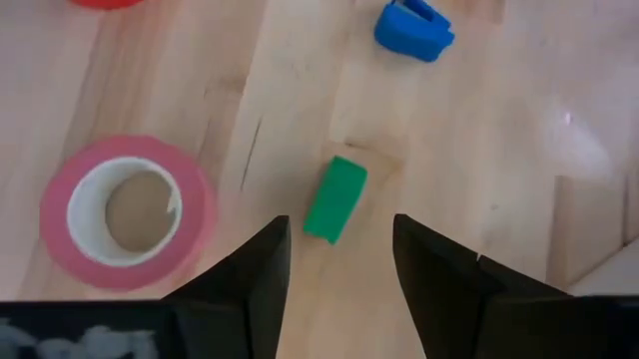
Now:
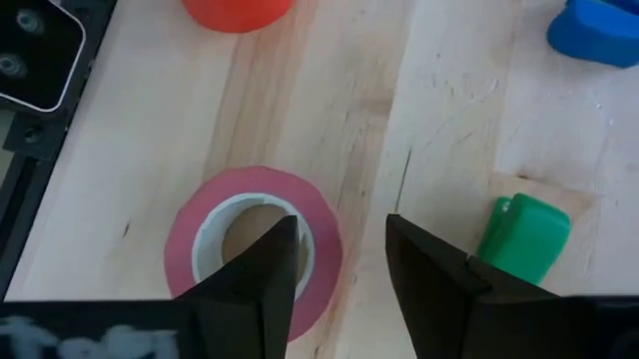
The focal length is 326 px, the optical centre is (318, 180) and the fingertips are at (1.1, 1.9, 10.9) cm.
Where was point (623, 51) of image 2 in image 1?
[424, 49]
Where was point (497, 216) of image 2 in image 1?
[324, 176]
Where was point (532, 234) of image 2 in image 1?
[341, 188]
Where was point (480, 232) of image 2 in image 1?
[315, 189]
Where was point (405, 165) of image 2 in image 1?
[255, 133]
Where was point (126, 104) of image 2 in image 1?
out of view
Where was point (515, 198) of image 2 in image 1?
[334, 160]
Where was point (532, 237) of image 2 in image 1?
[341, 190]
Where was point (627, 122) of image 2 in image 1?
[428, 104]
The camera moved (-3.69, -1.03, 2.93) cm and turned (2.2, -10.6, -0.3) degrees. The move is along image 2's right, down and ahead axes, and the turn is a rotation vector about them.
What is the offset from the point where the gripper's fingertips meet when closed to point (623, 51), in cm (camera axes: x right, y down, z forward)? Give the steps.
Match in image 1: (424, 49)
Lens distortion: small
Without the rotation = (424, 49) rotated by (-2.2, 10.6, 0.3) degrees = (494, 54)
Shift in x = 494 - 623 = -129 px
Pixels from centre = 494 - 318 = 176 px
Depth = (focal length * move right - pixels from centre * move ahead) / shift = (326 * (-3.69) - 176 * 2.93) / (-129) = (-1202.94 - 515.68) / (-129) = -1718.62 / (-129) = 13.3 cm
Right of the camera: about 12.6 cm
Down from the camera: about -5.4 cm
Offset = (right, down, depth) - fingertips = (12.6, -5.4, 13.3) - (1.1, 1.9, 10.9) = (11.5, -7.3, 2.4) cm
Would the fingertips close on that exact spot? no
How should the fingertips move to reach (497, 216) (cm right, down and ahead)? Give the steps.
Match in image 1: (324, 176)
Lens distortion: small
Without the rotation = (324, 176) rotated by (-2.2, 10.6, 0.3) degrees = (385, 189)
Shift in x = 385 - 497 = -112 px
Pixels from centre = 385 - 318 = 67 px
Depth = (focal length * move right - pixels from centre * move ahead) / shift = (326 * (-3.69) - 67 * 2.93) / (-112) = (-1202.94 - 196.31) / (-112) = -1399.25 / (-112) = 12.5 cm
Right of the camera = (x - centre x) * depth / focal length = (497 - 318) * 12.5 / 326 = 6.9 cm
Down from the camera = (y - centre y) * depth / focal length = (216 - 180) * 12.5 / 326 = 1.4 cm
Offset = (right, down, depth) - fingertips = (6.9, 1.4, 12.5) - (1.1, 1.9, 10.9) = (5.8, -0.5, 1.6) cm
Would the fingertips close on that exact spot? no
